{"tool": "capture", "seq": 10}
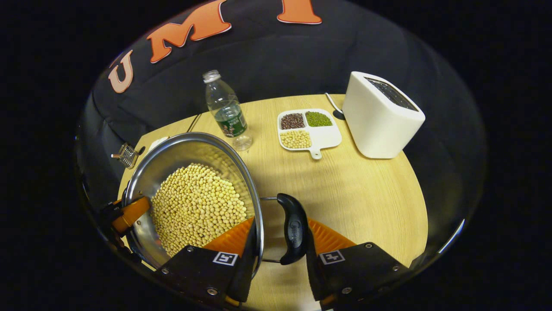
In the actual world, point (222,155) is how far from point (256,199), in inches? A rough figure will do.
I get 3 inches.

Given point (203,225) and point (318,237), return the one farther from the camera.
Point (203,225) is the more distant one.

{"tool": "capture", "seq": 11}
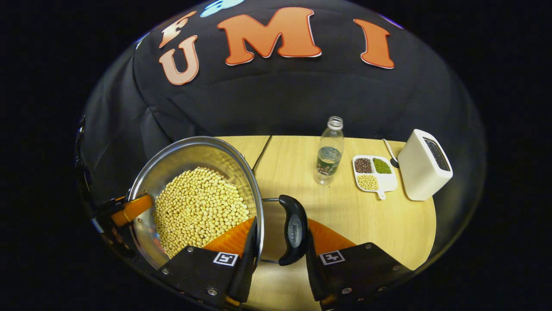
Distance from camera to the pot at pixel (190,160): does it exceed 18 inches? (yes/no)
no

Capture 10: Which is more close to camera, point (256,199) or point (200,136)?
Point (256,199) is nearer.

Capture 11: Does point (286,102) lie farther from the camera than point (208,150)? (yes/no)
yes

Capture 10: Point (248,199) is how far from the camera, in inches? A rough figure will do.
Maybe 6 inches.

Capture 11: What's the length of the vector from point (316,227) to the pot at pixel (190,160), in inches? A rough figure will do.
roughly 9 inches

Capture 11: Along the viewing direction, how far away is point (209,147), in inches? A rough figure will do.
That's 7 inches.

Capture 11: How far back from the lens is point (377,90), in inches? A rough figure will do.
That's 12 inches.

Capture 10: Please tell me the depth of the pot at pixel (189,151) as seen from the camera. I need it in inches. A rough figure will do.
Maybe 7 inches.

